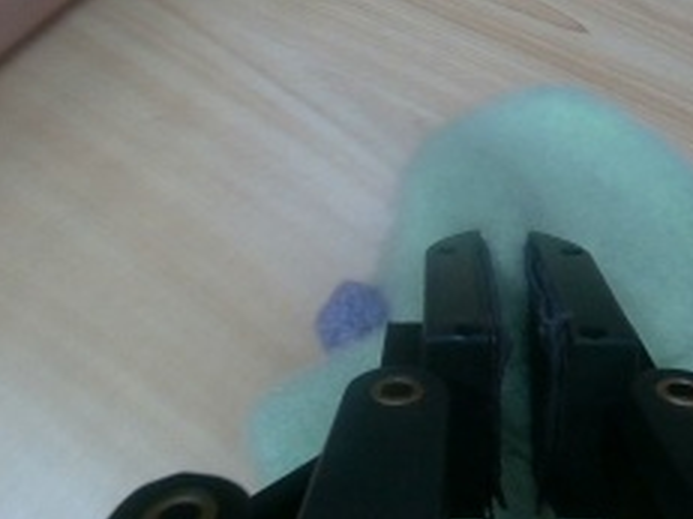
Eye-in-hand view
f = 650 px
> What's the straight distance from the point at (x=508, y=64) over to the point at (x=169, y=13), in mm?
110 mm
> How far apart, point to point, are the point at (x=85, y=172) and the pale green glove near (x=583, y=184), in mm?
137 mm
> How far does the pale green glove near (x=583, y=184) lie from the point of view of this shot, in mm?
129 mm
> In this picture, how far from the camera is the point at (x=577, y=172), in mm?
131 mm
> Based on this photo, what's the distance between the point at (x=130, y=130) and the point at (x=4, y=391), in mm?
78 mm
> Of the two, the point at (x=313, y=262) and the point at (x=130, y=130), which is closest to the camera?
the point at (x=313, y=262)
